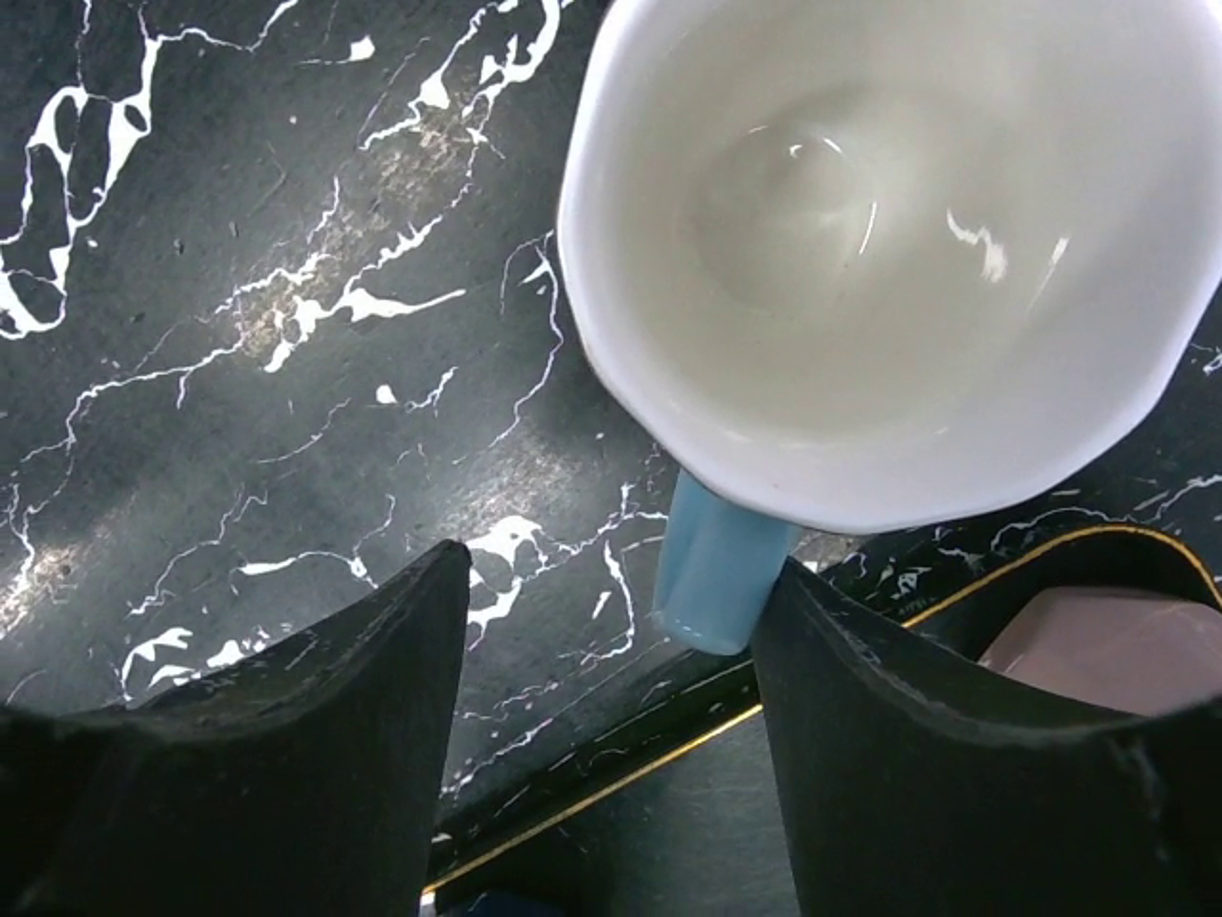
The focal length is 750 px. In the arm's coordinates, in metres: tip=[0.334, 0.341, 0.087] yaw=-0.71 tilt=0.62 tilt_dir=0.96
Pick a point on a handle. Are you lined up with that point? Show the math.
Handle: pixel (722, 549)
Going straight down, the gripper lands at: (630, 469)
Offset right in the picture ~ 0.021 m
Offset up in the picture ~ 0.010 m, ignoring height (the point only appears below the landing spot because of the viewpoint)
Picture right, in the arm's axes = (cos(yaw), sin(yaw)) = (cos(-0.71), sin(-0.71)) = (0.758, -0.652)
Picture up, in the arm's axes = (-sin(yaw), cos(yaw)) = (0.652, 0.758)
Move = offset right * picture right + offset up * picture up = 0.021 * (0.758, -0.652) + 0.010 * (0.652, 0.758) = (0.022, -0.006) m
Target = tip + move = (0.334, 0.341) + (0.022, -0.006) = (0.356, 0.335) m
Length of the move = sqrt(0.022**2 + (-0.006)**2) = 0.023 m
Lined up (within 0.02 m)? 0.023 >= 0.02, so no
